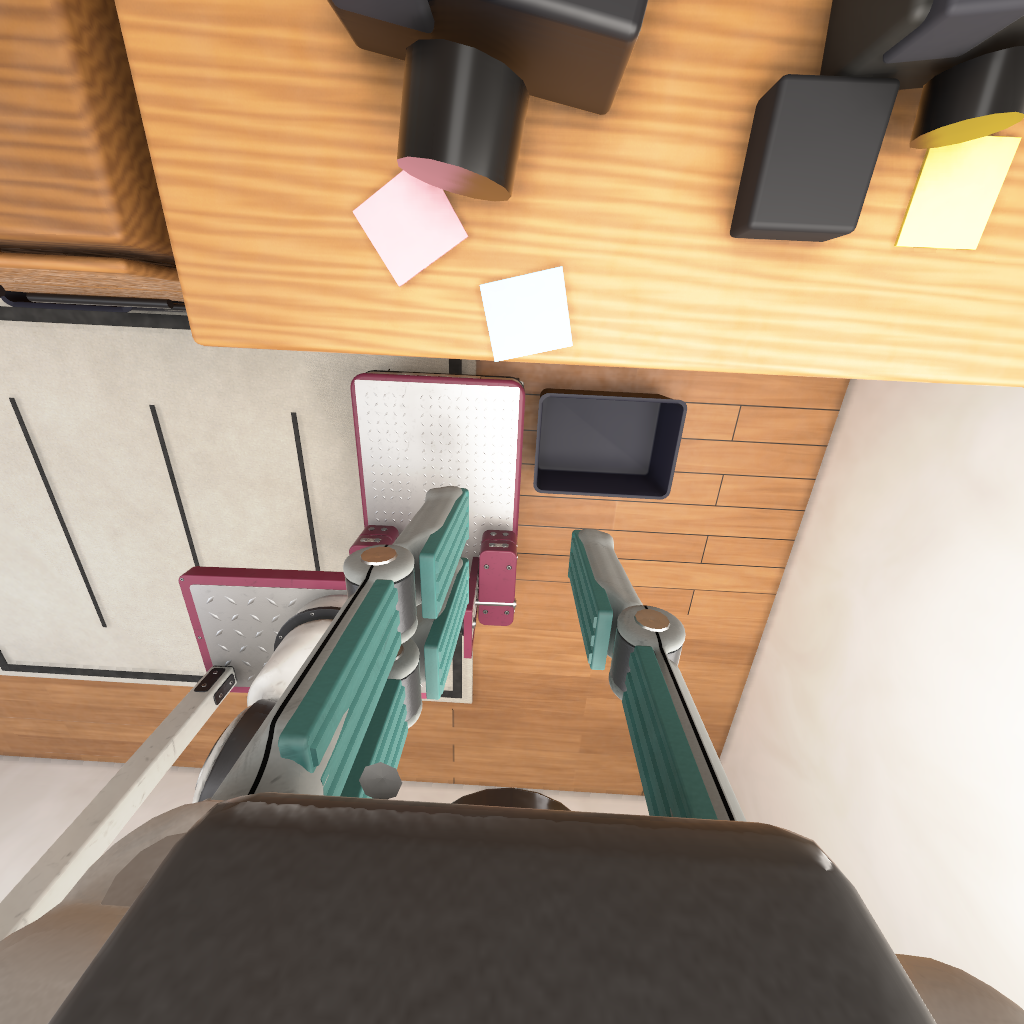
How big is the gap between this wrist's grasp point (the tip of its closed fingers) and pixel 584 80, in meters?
0.432

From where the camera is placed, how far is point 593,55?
1.017 feet

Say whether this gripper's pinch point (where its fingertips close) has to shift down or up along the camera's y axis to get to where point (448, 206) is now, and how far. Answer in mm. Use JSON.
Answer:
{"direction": "up", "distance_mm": 329}

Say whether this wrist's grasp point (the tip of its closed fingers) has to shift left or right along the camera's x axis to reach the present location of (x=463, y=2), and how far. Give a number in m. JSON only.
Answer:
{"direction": "left", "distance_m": 0.035}

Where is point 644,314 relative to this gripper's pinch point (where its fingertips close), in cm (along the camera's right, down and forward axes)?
(14.4, -23.7, 33.2)

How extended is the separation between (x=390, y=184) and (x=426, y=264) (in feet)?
0.250

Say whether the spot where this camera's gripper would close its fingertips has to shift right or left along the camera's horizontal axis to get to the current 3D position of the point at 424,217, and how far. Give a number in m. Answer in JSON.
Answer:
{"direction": "left", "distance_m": 0.091}

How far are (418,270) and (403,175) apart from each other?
0.083 metres

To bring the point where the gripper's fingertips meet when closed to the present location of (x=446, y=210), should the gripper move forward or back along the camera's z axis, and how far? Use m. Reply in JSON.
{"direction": "forward", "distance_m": 0.297}

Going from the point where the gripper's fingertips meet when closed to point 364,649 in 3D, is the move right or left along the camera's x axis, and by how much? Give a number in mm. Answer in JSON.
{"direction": "left", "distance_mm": 26}

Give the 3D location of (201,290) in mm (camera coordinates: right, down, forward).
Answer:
(-345, -246, 468)

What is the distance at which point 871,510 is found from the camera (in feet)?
4.418

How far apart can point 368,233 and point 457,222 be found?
9.4cm

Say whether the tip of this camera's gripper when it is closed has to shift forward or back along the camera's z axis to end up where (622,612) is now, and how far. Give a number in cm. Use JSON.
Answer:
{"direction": "back", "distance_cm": 3.2}

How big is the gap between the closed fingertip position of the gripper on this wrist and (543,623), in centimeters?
184.8

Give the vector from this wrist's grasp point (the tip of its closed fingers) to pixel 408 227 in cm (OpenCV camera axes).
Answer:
(-10.9, -31.4, 30.4)

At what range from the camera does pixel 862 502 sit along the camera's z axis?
1.383 meters

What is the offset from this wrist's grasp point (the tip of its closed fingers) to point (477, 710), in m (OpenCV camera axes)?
(-0.176, 0.983, 2.001)

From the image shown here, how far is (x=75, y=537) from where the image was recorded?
1.797 metres

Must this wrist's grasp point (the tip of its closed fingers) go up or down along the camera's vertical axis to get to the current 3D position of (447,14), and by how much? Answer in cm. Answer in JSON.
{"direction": "up", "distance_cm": 37.9}
